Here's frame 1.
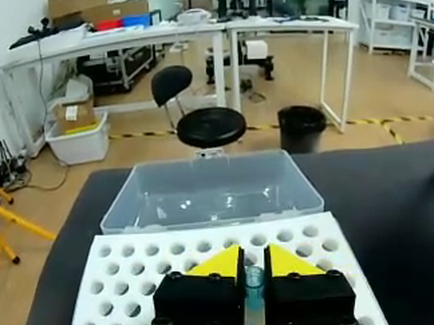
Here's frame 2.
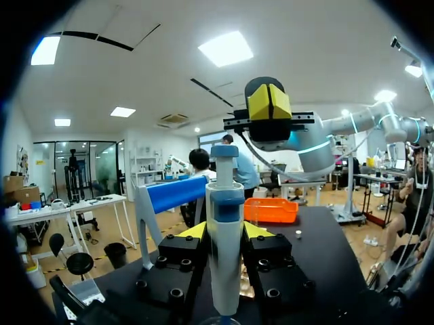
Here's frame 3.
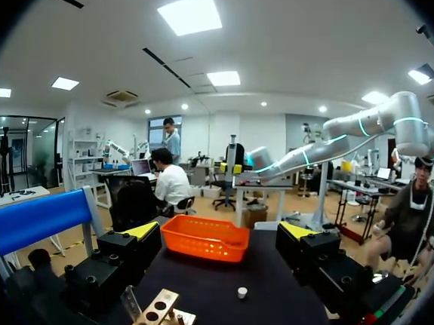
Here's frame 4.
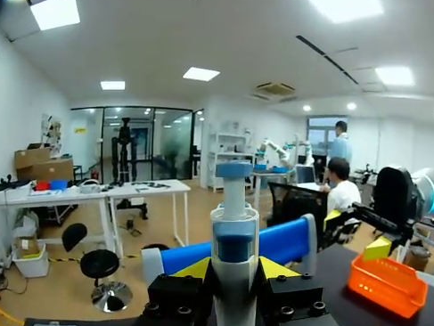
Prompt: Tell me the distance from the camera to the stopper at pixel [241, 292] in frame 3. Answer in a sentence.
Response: It's 28.2 centimeters away.

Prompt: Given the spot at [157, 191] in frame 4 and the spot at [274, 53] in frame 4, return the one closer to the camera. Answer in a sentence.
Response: I'd say the spot at [157, 191] in frame 4.

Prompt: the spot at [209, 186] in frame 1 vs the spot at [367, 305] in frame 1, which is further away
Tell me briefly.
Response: The spot at [209, 186] in frame 1, by depth.

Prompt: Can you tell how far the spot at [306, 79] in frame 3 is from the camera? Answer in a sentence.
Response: The depth is 256.5 centimeters.

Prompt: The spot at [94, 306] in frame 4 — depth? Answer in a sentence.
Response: It's 90.0 centimeters away.

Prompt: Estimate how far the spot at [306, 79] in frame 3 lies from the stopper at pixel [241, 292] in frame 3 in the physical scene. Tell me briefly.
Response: Just about 351.1 centimeters.

